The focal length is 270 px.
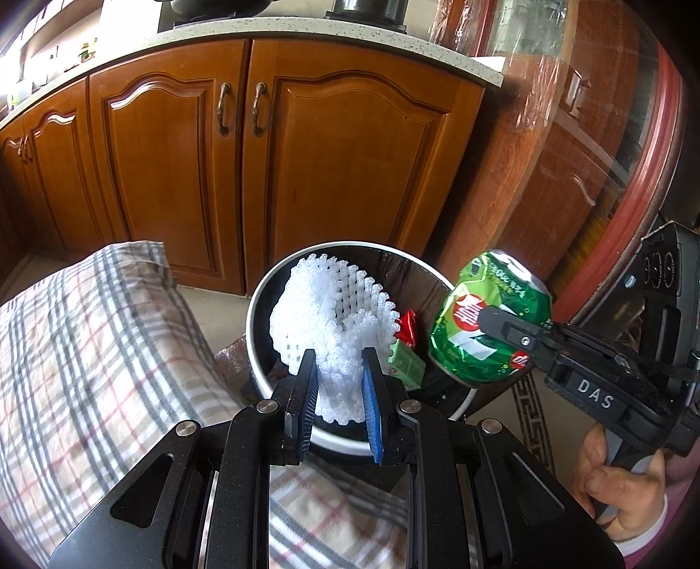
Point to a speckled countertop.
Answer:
(306, 30)

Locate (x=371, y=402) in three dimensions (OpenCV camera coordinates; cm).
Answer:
(1.2, 3.8, 8.4)

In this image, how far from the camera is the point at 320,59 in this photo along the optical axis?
34.8 centimetres

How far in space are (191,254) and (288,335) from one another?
2.245ft

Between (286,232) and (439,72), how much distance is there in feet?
1.603

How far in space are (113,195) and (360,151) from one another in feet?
2.175

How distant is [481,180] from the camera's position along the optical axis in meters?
0.514

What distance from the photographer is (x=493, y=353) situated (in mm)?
146

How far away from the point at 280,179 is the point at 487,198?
444mm

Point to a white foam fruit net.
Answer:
(337,315)

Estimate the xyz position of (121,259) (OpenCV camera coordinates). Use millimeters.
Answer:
(-244, -32, 234)

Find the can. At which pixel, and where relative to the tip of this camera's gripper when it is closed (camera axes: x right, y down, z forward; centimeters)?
(468, 350), offset (8.5, 0.6, 2.6)

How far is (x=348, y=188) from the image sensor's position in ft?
1.772

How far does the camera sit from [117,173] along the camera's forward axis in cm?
48.0

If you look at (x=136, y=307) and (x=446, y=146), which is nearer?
(x=136, y=307)

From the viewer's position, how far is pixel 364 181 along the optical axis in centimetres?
52.7

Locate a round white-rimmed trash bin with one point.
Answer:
(253,323)

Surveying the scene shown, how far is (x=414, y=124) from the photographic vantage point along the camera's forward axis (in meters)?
0.432

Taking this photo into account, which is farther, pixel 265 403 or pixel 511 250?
pixel 511 250

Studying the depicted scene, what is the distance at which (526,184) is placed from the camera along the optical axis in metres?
0.364

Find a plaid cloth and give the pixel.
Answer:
(101,350)
